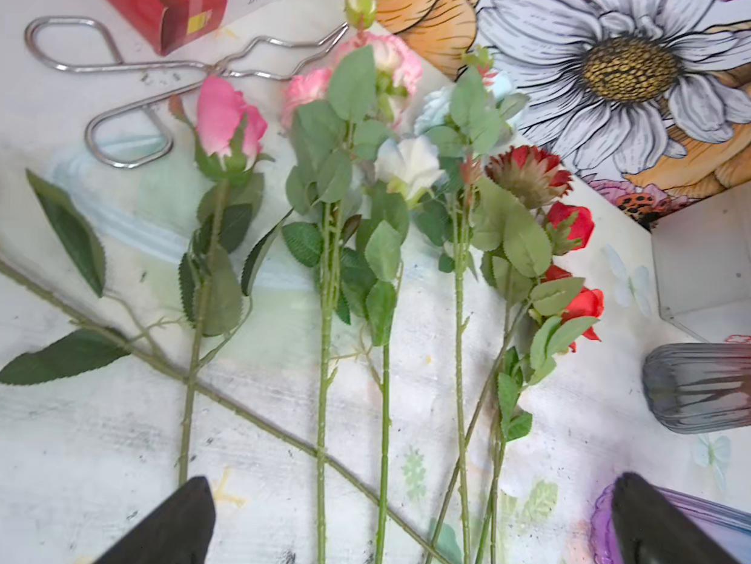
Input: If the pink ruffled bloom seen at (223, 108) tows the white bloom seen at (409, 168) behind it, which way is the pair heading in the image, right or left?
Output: left
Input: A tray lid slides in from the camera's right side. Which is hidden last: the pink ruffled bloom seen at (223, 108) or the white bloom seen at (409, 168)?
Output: the pink ruffled bloom
